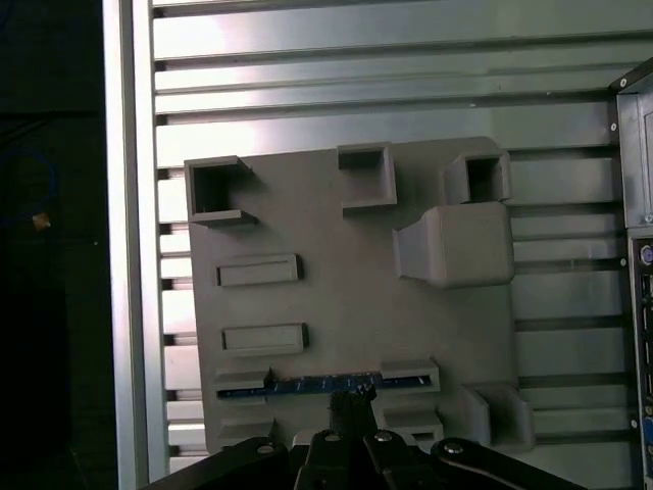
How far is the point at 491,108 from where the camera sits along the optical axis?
0.931 feet

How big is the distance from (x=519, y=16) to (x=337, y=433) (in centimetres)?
30.8

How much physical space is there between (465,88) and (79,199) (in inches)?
46.85

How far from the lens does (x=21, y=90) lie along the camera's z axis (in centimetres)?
116.8

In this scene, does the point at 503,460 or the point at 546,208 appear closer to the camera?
the point at 503,460

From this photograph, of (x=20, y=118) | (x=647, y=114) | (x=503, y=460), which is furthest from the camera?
(x=20, y=118)

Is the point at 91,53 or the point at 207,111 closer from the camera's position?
the point at 207,111

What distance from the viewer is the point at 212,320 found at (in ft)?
0.920

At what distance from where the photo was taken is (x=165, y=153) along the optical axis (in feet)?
0.959

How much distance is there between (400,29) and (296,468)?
0.289 metres

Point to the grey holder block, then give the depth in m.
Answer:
(348,295), 0.278 m

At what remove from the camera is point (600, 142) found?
281mm

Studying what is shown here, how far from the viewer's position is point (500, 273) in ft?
0.450

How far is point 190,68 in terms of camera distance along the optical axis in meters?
0.296

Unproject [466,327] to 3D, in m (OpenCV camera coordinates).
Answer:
(0.097, 0.052, 0.276)

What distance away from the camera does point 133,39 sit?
0.296 m

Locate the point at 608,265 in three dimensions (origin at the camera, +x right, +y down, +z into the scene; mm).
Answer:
(199, 11, 280)

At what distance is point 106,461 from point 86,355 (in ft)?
1.010
